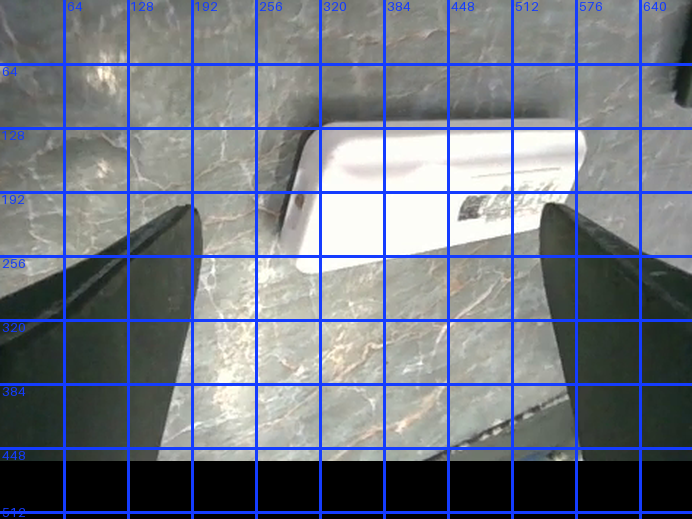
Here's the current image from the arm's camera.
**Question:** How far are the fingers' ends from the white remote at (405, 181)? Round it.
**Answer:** Approximately 2 in

